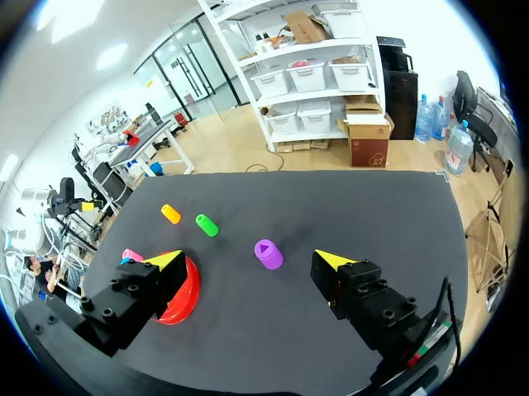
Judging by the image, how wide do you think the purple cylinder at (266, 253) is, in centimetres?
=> 3.2 centimetres wide.
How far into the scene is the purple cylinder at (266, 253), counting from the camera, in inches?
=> 9.6 inches.
